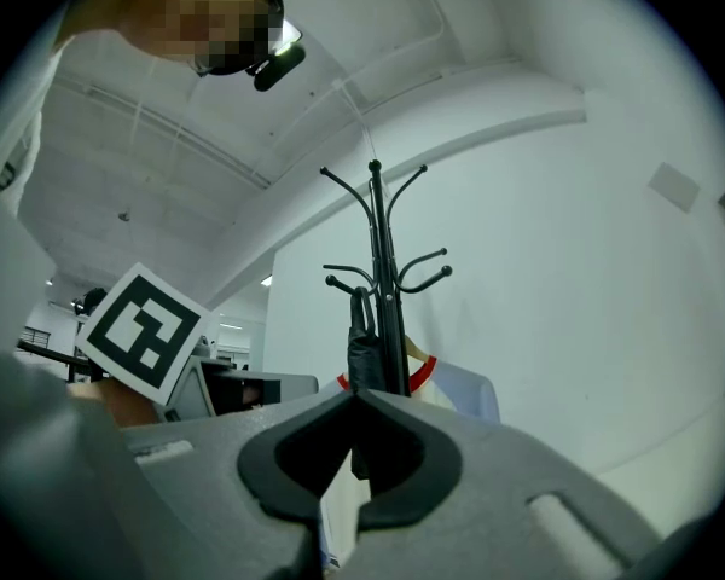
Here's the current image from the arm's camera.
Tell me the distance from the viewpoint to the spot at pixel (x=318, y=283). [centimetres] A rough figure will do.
The z-distance from the camera to the spot at pixel (x=318, y=283) is 107 centimetres.
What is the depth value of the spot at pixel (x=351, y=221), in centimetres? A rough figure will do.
The depth of the spot at pixel (x=351, y=221) is 108 centimetres.
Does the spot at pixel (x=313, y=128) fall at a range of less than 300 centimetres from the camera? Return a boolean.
True
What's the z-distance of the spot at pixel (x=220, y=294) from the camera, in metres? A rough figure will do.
The spot at pixel (x=220, y=294) sits 2.49 metres from the camera.
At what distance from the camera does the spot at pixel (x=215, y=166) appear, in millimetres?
The z-distance from the camera to the spot at pixel (x=215, y=166) is 1987 millimetres.
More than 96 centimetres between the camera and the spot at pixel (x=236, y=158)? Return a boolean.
True
